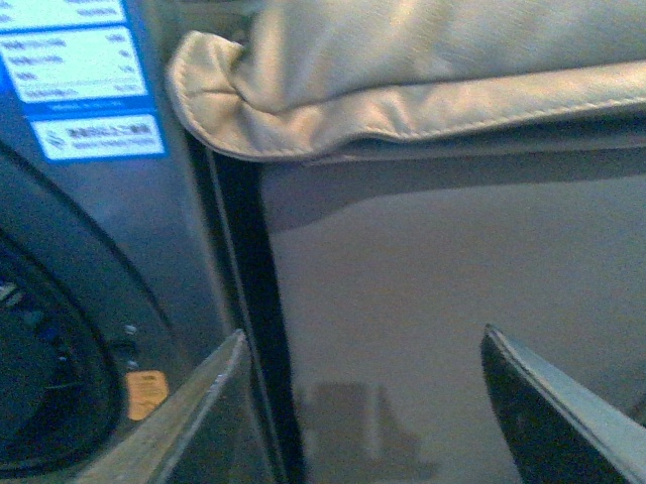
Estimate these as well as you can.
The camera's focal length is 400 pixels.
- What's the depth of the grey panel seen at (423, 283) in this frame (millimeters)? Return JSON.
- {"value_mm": 280}
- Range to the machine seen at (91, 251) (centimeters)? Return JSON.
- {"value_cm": 24.8}
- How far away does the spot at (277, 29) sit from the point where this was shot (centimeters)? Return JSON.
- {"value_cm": 19.9}
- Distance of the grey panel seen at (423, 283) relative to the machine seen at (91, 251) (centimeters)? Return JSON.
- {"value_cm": 21.8}
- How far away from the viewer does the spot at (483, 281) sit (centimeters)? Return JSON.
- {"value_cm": 27.7}
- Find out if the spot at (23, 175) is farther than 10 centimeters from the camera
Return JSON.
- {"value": true}
